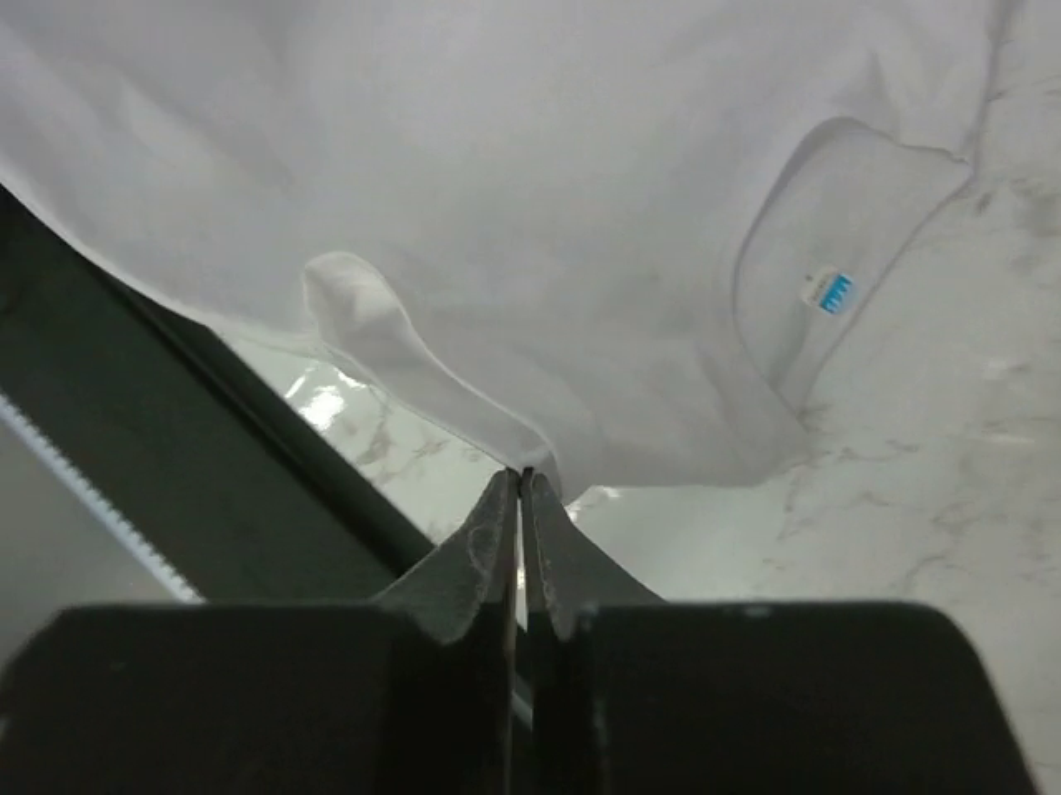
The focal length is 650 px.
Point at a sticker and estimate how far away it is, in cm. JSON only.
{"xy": [826, 290], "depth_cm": 36.2}
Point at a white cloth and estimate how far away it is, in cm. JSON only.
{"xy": [551, 219], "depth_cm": 38.5}
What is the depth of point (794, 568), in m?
0.377
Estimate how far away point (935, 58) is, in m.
0.343
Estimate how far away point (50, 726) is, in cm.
3.1
